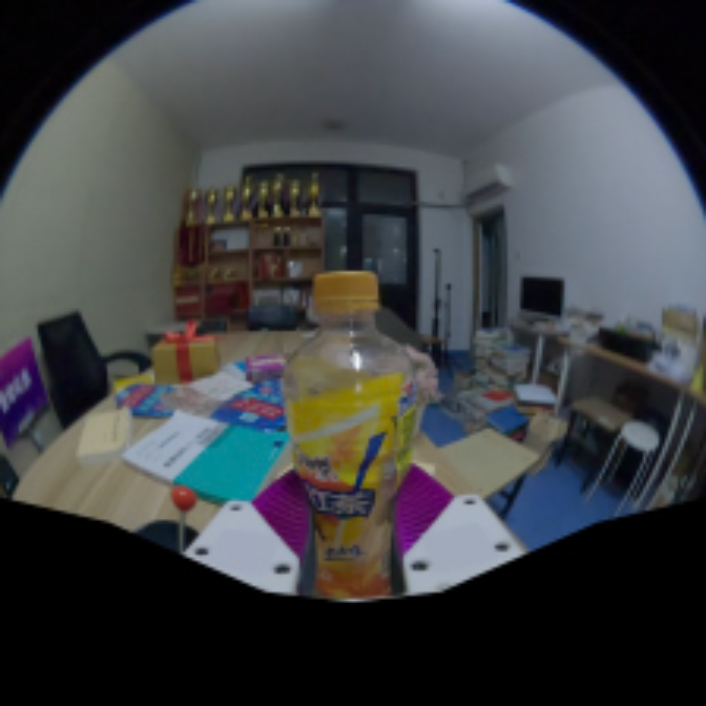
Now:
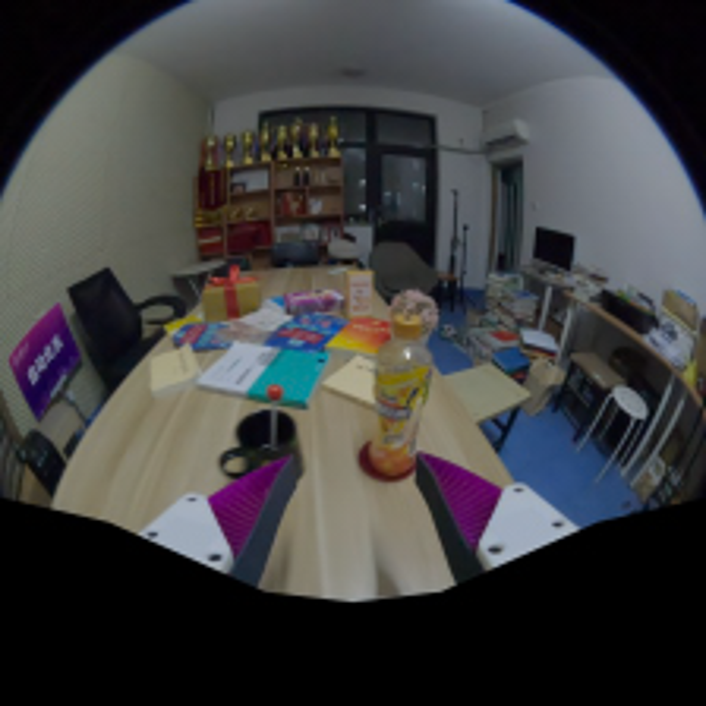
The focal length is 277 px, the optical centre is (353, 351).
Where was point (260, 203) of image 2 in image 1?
[238, 263]
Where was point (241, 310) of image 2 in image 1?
[194, 373]
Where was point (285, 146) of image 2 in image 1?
[266, 203]
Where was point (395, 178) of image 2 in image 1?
[376, 239]
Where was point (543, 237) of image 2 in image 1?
[530, 287]
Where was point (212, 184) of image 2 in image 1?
[192, 239]
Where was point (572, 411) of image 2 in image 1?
[576, 461]
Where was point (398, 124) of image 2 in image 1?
[379, 181]
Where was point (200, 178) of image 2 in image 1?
[181, 232]
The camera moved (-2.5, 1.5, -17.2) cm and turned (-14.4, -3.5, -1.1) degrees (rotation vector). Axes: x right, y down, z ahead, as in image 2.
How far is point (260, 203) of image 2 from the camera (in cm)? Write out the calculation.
Match in image 1: (238, 263)
Lens distortion: too large to triangulate
Depth ≈ 289.1 cm
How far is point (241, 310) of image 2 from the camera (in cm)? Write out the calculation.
Match in image 1: (194, 373)
Lens distortion: too large to triangulate
Depth ≈ 87.6 cm
